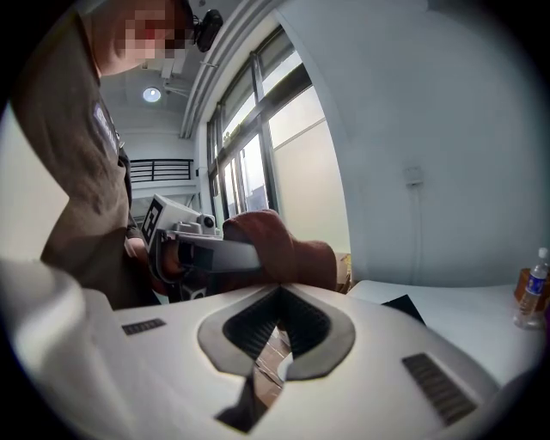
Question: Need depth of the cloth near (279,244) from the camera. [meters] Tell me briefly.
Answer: From where the picture was taken, the cloth near (279,244) is about 0.112 m away.

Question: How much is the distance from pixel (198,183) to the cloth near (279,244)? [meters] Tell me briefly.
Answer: The distance separating pixel (198,183) and the cloth near (279,244) is roughly 3.881 m.

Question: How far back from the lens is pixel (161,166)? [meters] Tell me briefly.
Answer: The camera sees pixel (161,166) at a depth of 3.127 m.

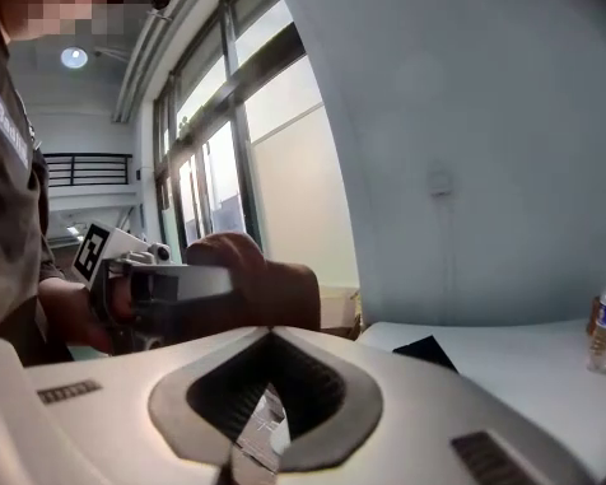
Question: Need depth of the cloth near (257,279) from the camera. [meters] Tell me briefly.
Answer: From where the picture was taken, the cloth near (257,279) is about 0.148 m away.

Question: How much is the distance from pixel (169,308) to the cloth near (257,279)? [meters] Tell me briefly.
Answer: The distance separating pixel (169,308) and the cloth near (257,279) is roughly 0.078 m.

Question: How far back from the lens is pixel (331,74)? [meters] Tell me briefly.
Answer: The camera sees pixel (331,74) at a depth of 0.728 m.

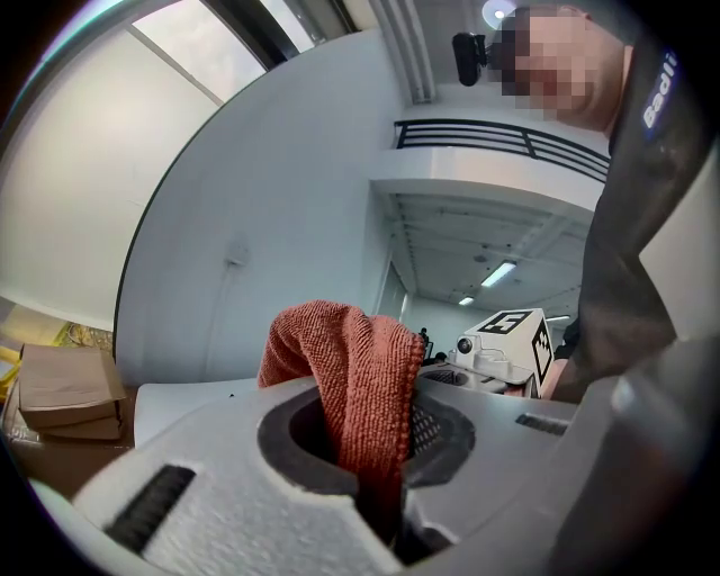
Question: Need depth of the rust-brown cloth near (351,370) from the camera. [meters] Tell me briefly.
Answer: From where the picture was taken, the rust-brown cloth near (351,370) is about 0.076 m away.

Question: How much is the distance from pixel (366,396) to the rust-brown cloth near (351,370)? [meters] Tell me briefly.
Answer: The distance separating pixel (366,396) and the rust-brown cloth near (351,370) is roughly 0.014 m.

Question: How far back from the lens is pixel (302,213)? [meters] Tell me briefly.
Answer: The camera sees pixel (302,213) at a depth of 0.848 m.

